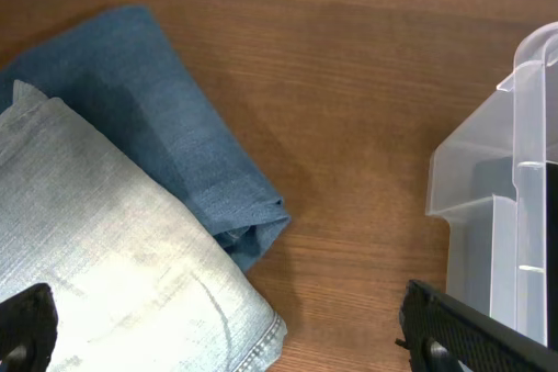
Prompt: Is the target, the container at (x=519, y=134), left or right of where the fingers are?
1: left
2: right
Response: 2: right

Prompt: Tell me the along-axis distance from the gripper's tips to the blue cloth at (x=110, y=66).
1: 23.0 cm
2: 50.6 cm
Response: 1: 23.0 cm

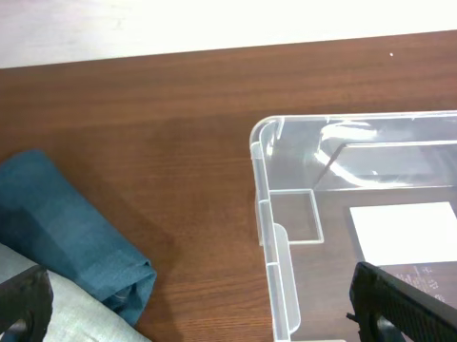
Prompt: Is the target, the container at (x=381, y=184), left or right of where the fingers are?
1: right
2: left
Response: 1: right

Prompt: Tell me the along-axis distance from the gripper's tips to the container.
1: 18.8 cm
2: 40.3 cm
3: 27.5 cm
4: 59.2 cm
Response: 3: 27.5 cm

